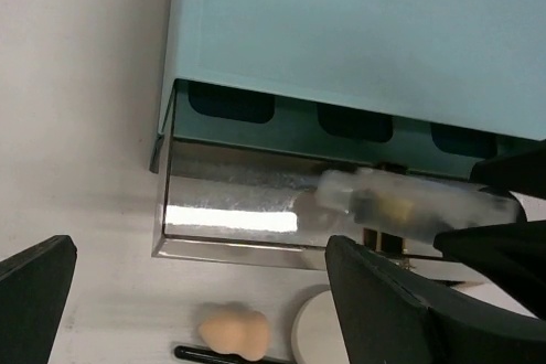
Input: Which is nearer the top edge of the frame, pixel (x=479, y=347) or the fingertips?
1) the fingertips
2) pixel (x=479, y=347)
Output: 1) the fingertips
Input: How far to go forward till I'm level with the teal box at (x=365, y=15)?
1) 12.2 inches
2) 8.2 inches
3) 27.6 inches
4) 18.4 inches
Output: 2) 8.2 inches
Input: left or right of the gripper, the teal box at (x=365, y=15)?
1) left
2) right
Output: 2) right
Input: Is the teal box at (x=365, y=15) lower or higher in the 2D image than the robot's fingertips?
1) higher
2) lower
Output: 1) higher
